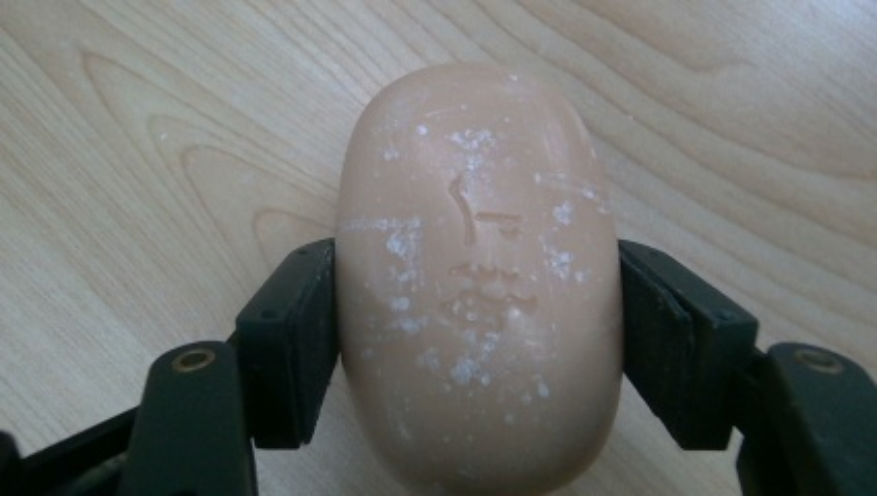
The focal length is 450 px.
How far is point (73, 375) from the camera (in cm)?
12.2
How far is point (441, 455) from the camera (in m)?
0.070
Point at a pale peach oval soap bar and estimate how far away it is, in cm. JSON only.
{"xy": [478, 284], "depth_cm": 6.9}
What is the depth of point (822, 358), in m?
0.063
